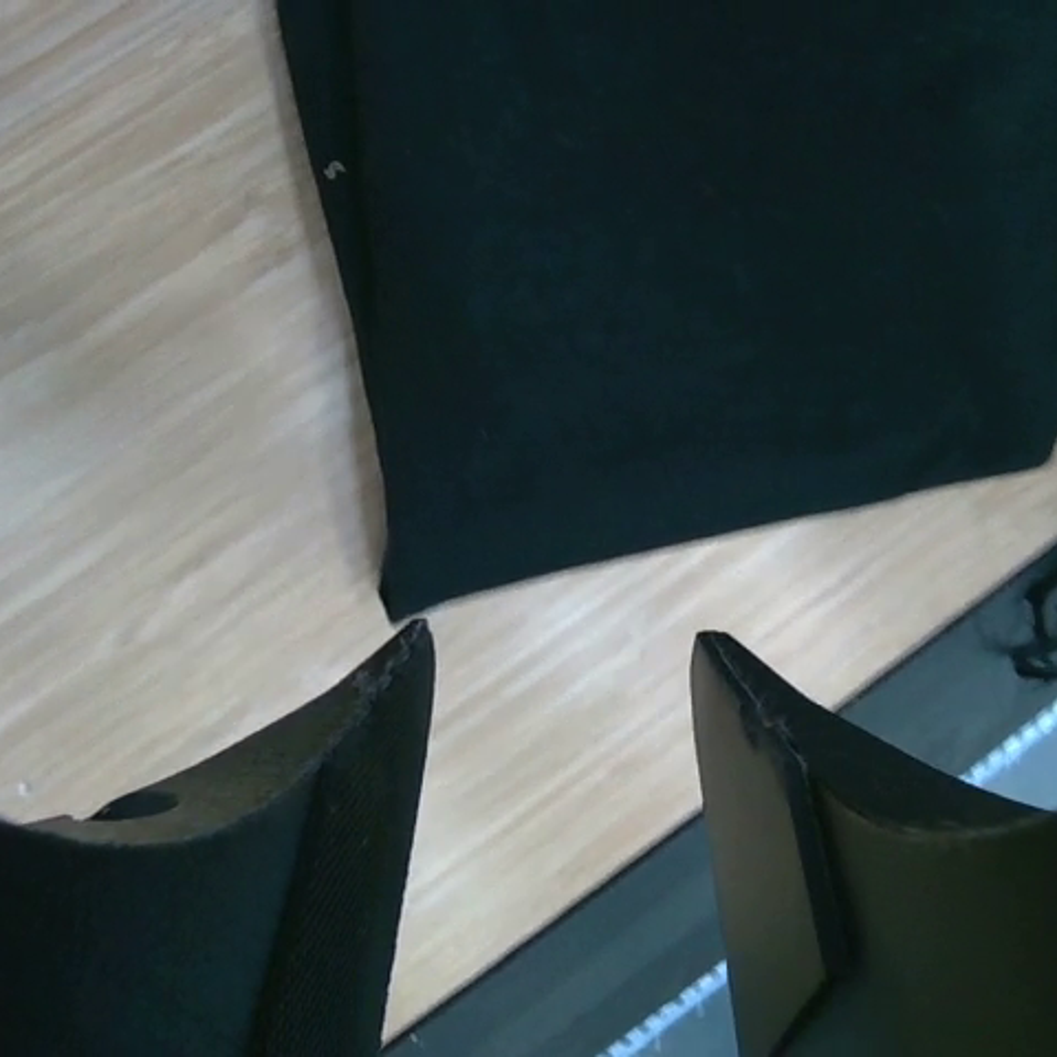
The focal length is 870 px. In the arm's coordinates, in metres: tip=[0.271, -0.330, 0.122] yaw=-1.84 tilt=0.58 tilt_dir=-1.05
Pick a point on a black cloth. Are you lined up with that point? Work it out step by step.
Black cloth: at (701, 269)
Where the gripper would land: (418, 451)
Gap right in the image ≈ 0.081 m
Gap up in the image ≈ 0.040 m
Image right, in the arm's axes = (cos(yaw), sin(yaw)) = (cos(-1.84), sin(-1.84)) = (-0.266, -0.964)
Image up, in the arm's axes = (-sin(yaw), cos(yaw)) = (0.964, -0.266)
Move = gap right · image right + gap up · image up = 0.081 · (-0.266, -0.964) + 0.040 · (0.964, -0.266) = (0.017, -0.089) m
Goal = tip + move = (0.271, -0.330) + (0.017, -0.089) = (0.288, -0.419) m
Length of the move = √(0.017² + (-0.089)²) = 0.091 m
Lined up (within 0.02 m)? 0.091 ≥ 0.02, so no
